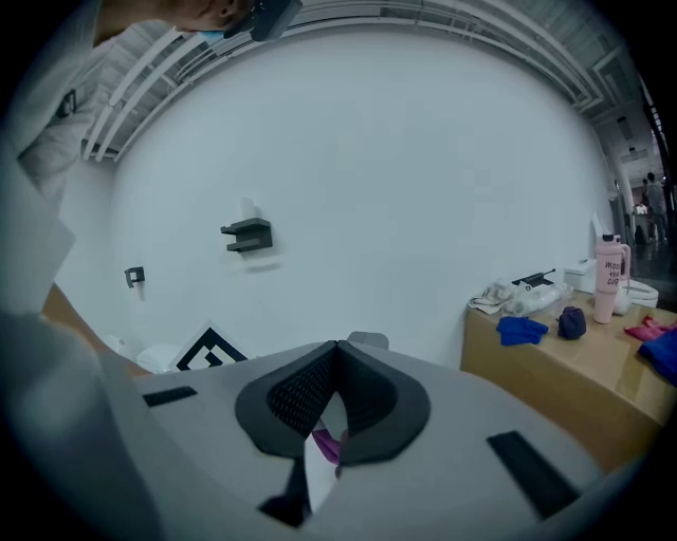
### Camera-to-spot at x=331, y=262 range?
55.5 centimetres

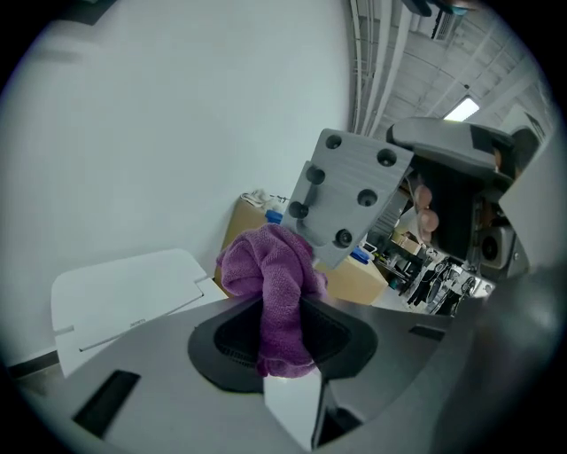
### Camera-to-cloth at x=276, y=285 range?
8.8 centimetres

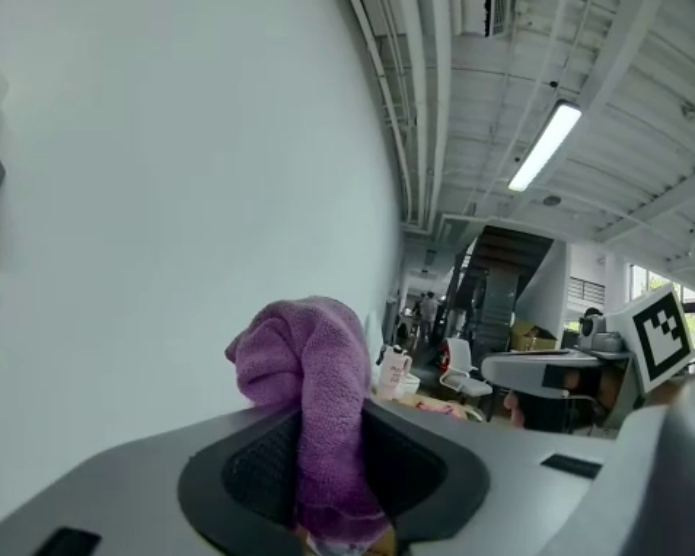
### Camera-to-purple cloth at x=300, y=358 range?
10.0 centimetres

